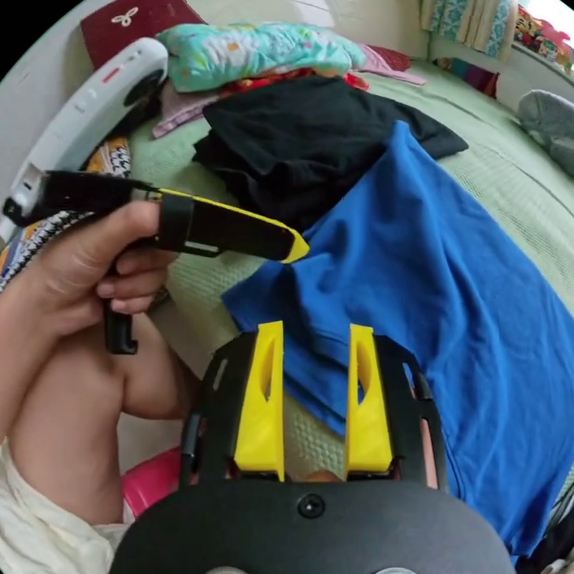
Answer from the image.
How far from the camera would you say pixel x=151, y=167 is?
45.3 centimeters
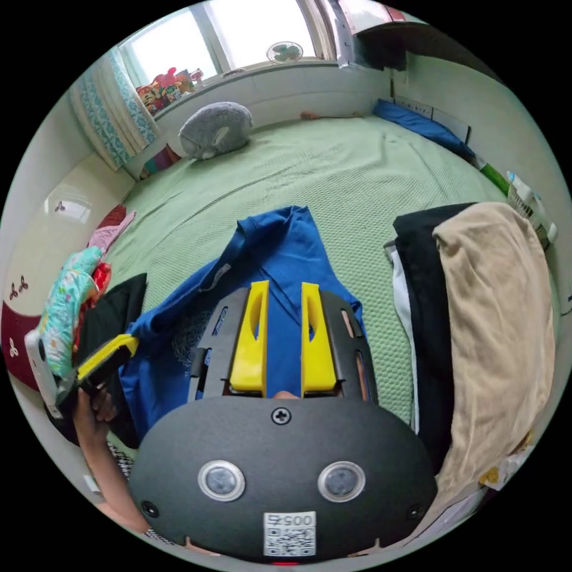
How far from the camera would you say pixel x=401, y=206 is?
29.2 centimeters
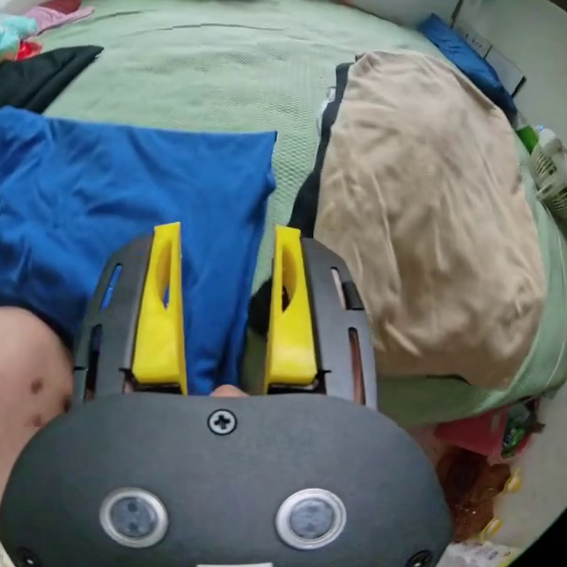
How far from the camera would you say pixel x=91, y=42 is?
32.4 centimeters
